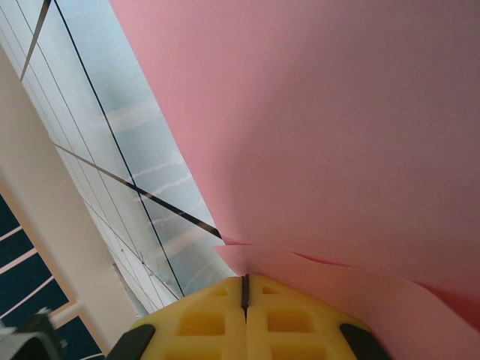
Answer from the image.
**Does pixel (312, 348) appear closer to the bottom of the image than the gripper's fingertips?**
yes

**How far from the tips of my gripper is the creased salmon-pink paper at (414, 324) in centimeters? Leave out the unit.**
5.1

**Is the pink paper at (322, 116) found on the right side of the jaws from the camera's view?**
yes

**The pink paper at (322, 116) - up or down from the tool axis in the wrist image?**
up

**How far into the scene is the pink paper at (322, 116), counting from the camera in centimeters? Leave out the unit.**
4.6

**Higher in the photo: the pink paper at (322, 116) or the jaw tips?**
the pink paper at (322, 116)

